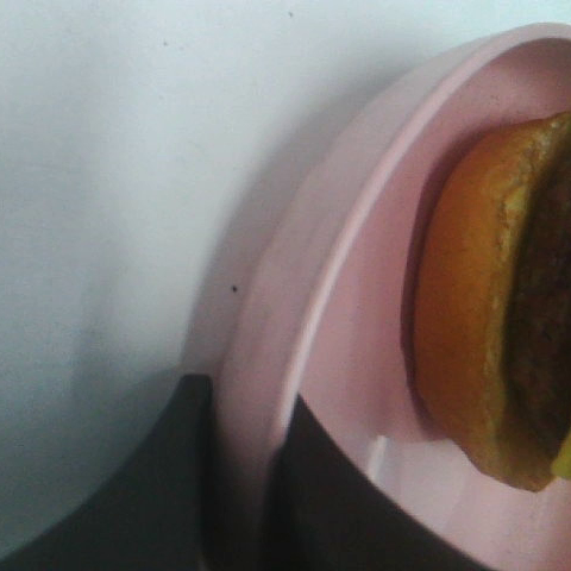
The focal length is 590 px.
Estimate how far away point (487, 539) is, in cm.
17.1
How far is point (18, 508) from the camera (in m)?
0.098
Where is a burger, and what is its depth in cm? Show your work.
Position in the image: (512, 297)
Edge pixels: (487, 474), (535, 120)
Span in pixels = sqrt((535 - 487)^2 + (474 - 120)^2) = 357 px
True span ≈ 8.2 cm
Depth = focal length * true span / span in pixels = 590 * 8.2 / 357 = 13.6 cm
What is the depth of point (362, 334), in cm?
13.7
